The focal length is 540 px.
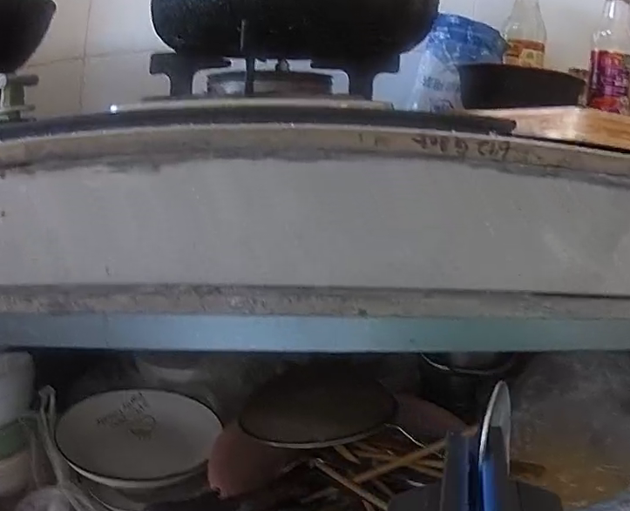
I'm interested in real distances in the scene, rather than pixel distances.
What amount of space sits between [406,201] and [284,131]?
58 mm

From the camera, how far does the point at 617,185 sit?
210 mm

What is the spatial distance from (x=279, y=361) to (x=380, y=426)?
18.1 cm

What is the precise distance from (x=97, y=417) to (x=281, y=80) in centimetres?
42.4

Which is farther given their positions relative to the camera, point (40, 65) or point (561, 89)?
point (40, 65)

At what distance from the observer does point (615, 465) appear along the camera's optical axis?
443 mm

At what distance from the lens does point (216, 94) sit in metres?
0.410

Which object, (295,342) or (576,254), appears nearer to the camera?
(576,254)

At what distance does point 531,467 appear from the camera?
449 millimetres

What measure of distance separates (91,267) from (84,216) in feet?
0.074

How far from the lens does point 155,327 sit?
0.285m

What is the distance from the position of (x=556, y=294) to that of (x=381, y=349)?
102 millimetres

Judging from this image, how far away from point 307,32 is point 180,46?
0.133 meters

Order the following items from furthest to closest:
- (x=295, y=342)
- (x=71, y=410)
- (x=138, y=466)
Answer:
(x=71, y=410) → (x=138, y=466) → (x=295, y=342)

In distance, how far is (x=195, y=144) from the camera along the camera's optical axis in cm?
21.6

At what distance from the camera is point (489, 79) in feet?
1.802

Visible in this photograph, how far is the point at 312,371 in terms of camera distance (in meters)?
0.612

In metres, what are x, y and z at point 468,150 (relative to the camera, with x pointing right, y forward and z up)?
(0.061, 0.211, 0.044)

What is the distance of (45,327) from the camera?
28.7 cm

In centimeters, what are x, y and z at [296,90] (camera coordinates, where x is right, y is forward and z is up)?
(-2.1, 46.0, 14.4)

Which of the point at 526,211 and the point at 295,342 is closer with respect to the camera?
the point at 526,211

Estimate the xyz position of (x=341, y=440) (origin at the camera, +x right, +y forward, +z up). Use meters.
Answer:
(0.020, 0.492, -0.176)

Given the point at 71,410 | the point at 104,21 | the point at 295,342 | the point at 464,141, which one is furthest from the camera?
the point at 104,21
